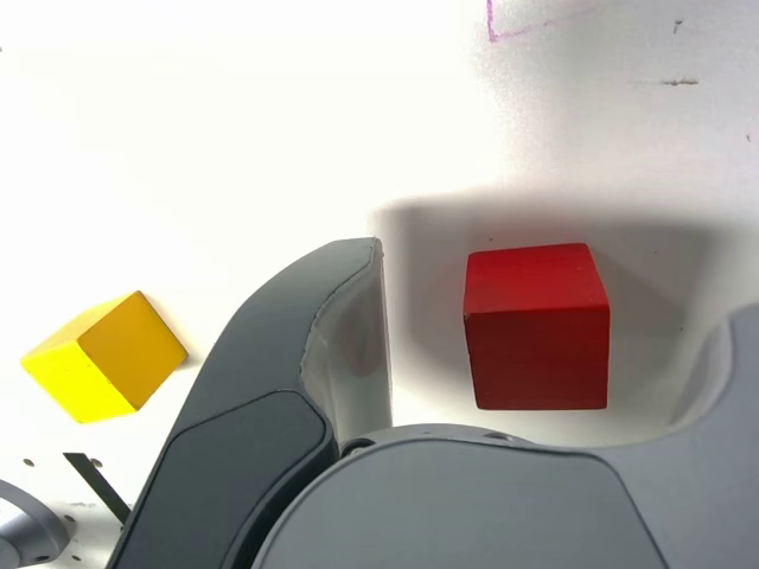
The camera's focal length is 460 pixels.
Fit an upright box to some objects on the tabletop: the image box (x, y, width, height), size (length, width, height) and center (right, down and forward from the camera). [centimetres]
- red cube: [464, 244, 147, 166], [4.0, 3.7, 4.1], [5.1, 1.2, 15.5] cm

